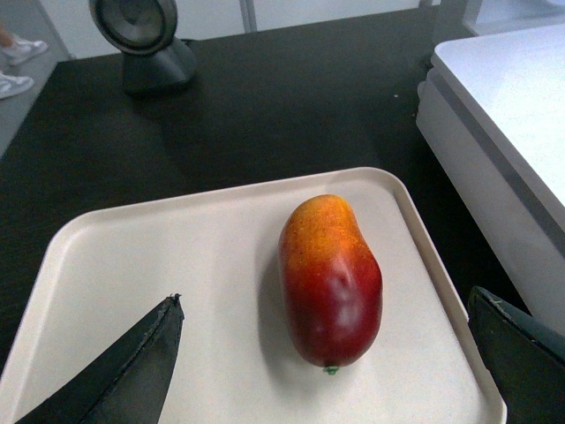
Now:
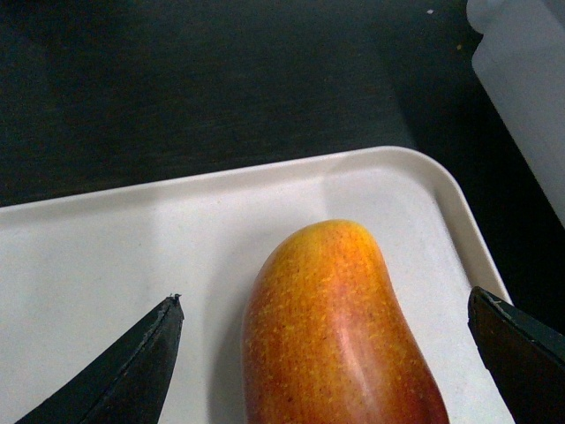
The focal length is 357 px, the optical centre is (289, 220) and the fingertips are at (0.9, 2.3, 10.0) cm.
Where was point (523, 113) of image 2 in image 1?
[444, 152]
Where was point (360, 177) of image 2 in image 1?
[348, 185]
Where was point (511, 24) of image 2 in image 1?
[428, 101]
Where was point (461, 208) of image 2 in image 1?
[409, 203]
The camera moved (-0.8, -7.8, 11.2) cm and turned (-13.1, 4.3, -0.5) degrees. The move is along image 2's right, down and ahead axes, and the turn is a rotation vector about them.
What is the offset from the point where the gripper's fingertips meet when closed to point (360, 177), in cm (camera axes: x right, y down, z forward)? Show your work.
Same point in image 1: (348, 185)
Lens distortion: small
Corrected for the turn = (348, 185) rotated by (13.1, -4.3, 0.5) degrees = (324, 100)
Shift in y = 100 - 177 = -77 px
Pixels from centre = 100 - 220 = -120 px
Depth = (focal length * move down - pixels from centre * move ahead) / shift = (357 * (-7.8) - (-120) * 11.2) / (-77) = (-2784.6 - (-1344)) / (-77) = -1440.6 / (-77) = 18.7 cm
Right of the camera = (x - centre x) * depth / focal length = (360 - 289) * 18.7 / 357 = 3.7 cm
Down from the camera = (y - centre y) * depth / focal length = (177 - 220) * 18.7 / 357 = -2.3 cm
From the fingertips = (right, down, depth) - fingertips = (3.7, -2.3, 18.7) - (0.9, 2.3, 10.0) = (2.8, -4.6, 8.7) cm
Between the fingers? no
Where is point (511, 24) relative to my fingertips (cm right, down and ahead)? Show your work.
Same point in image 1: (428, 101)
Lens distortion: small
Corrected for the turn = (428, 101) rotated by (13.1, -4.3, 0.5) degrees = (413, 7)
Shift in x = 413 - 511 = -98 px
Pixels from centre = 413 - 289 = 124 px
Depth = (focal length * move right - pixels from centre * move ahead) / shift = (357 * (-0.8) - 124 * 11.2) / (-98) = (-285.6 - 1388.8) / (-98) = -1674.4 / (-98) = 17.1 cm
Right of the camera ~ 10.8 cm
Down from the camera ~ -9.5 cm
From the fingertips = (right, down, depth) - fingertips = (10.8, -9.5, 17.1) - (0.9, 2.3, 10.0) = (9.9, -11.8, 7.1) cm
Between the fingers? no
